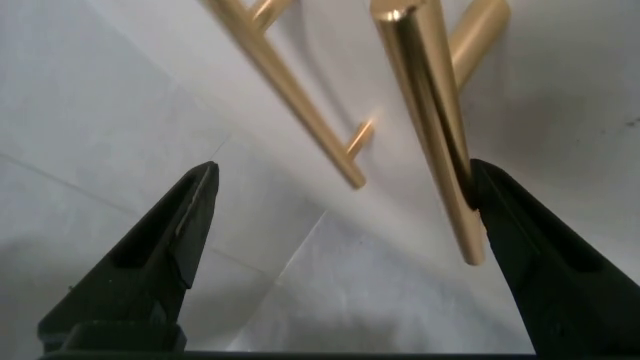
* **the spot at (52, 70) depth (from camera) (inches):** 13.8
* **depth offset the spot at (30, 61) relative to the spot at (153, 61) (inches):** -2.8
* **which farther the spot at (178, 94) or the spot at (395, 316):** spot at (395, 316)
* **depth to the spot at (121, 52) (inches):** 15.0
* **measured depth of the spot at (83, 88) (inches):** 14.7
